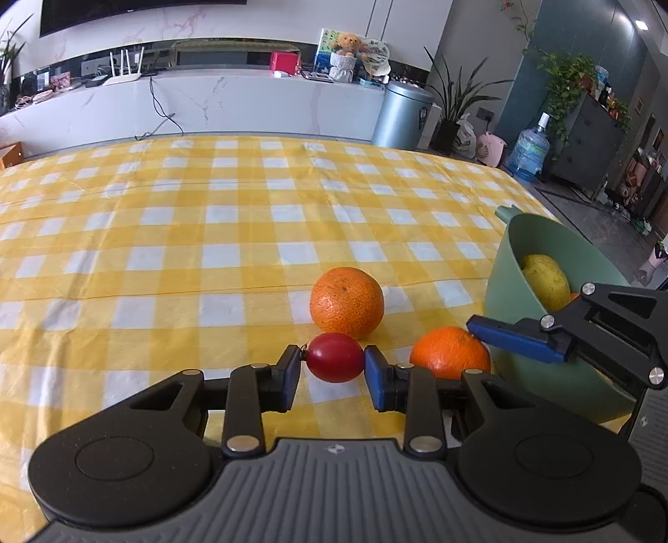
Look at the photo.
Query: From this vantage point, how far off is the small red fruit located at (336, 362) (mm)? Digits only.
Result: 140
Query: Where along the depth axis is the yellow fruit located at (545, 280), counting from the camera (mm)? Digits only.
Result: 217
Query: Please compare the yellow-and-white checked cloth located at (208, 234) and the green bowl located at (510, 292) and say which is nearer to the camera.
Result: green bowl
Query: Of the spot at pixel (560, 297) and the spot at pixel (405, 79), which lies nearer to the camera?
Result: spot at pixel (560, 297)
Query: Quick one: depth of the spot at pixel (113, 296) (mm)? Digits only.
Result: 184
